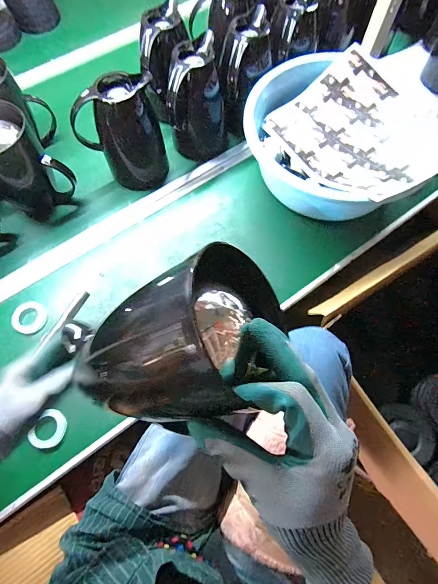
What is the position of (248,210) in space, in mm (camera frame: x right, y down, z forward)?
(64, -177, 700)

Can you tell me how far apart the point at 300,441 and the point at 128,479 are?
33.9 centimetres

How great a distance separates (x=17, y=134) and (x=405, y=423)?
0.924 meters

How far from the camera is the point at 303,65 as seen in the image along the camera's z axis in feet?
2.176

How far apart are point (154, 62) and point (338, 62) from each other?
0.384 m

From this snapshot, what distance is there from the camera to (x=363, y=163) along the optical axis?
62.8cm

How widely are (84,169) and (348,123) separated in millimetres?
602

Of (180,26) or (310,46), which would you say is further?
(310,46)

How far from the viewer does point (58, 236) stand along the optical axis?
688 millimetres

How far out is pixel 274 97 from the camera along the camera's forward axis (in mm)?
679

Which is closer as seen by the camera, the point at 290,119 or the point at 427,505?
the point at 427,505

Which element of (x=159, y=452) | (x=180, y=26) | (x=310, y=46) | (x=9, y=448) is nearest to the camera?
(x=9, y=448)

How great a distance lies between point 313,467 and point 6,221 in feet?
2.437

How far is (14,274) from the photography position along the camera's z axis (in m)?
0.639

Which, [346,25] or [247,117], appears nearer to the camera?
[247,117]

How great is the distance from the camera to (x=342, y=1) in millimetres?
744

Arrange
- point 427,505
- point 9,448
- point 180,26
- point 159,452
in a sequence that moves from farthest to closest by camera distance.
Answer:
1. point 180,26
2. point 427,505
3. point 159,452
4. point 9,448

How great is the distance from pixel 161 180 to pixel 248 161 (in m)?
0.206

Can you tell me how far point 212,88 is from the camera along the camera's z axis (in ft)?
2.149

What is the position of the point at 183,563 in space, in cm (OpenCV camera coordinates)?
(-3.9, 30.3, 36.1)

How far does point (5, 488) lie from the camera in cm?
52.5

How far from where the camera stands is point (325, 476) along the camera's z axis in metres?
0.204

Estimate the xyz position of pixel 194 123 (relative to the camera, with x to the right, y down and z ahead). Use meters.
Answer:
(-0.052, -0.361, 0.692)
